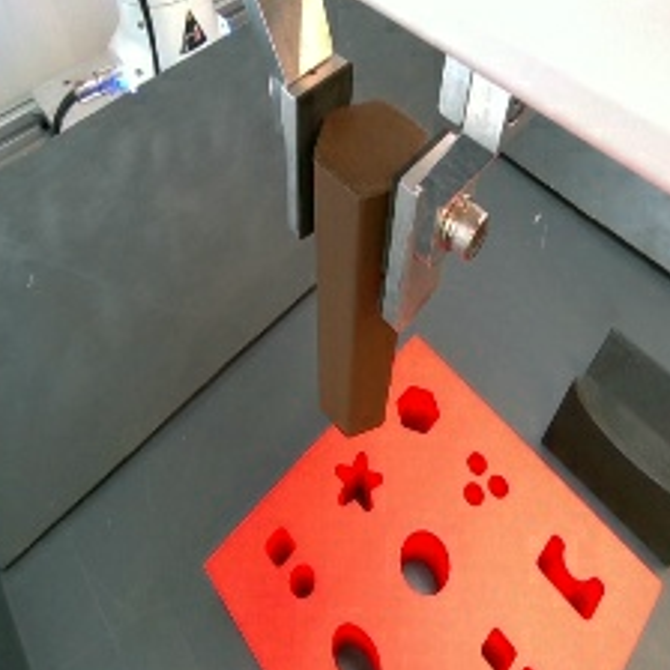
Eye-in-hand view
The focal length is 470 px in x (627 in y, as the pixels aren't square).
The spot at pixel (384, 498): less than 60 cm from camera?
yes

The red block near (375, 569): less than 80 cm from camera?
yes

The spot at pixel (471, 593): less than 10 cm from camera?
no

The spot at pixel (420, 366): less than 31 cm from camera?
no

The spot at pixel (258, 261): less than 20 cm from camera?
no

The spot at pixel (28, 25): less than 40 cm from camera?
no

